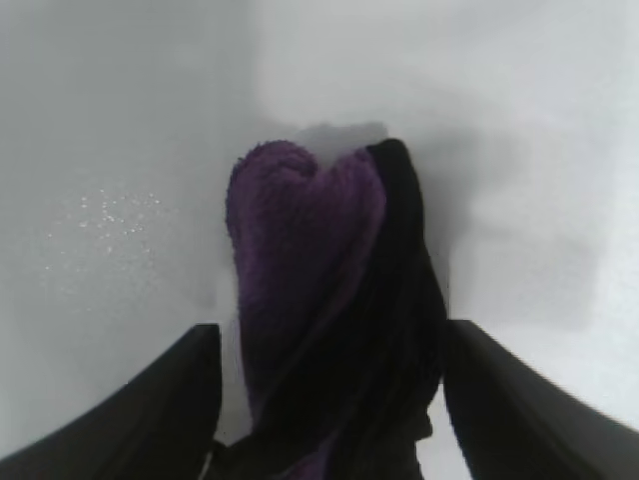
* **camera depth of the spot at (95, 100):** 144 mm
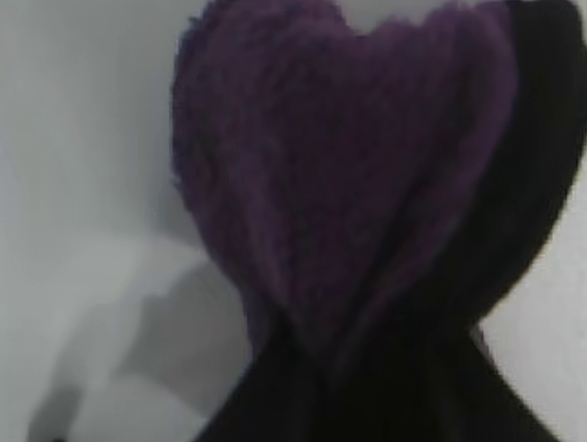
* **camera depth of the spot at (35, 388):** 182 mm
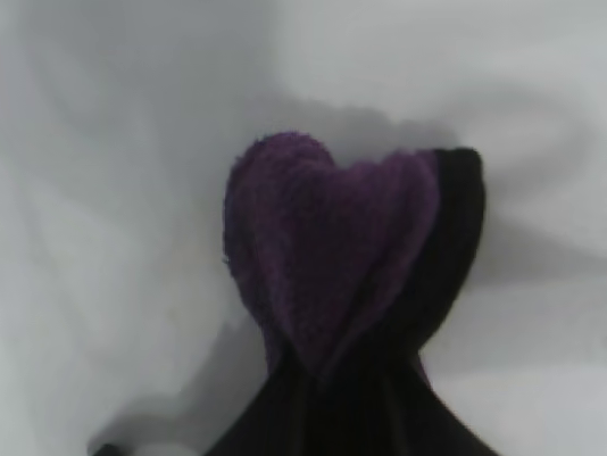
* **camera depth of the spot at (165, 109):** 142 mm
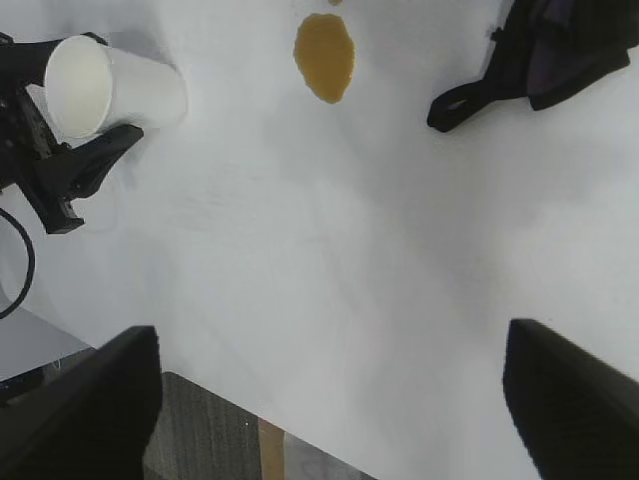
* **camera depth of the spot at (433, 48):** 281 mm
